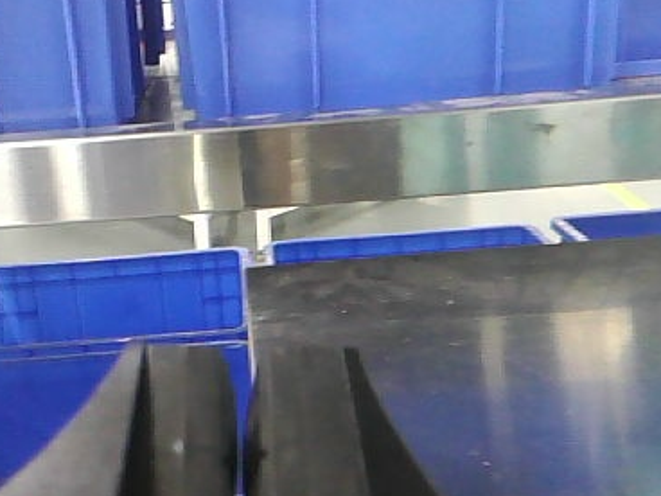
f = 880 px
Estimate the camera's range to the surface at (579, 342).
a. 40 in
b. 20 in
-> b
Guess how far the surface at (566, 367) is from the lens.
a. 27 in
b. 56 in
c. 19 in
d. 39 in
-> c
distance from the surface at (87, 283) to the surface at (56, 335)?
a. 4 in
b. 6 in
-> a
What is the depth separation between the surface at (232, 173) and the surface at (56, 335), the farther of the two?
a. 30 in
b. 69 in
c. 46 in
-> a
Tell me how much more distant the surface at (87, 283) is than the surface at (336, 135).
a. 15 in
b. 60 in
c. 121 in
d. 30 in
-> d
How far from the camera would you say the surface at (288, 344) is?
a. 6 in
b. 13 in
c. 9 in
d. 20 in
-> d
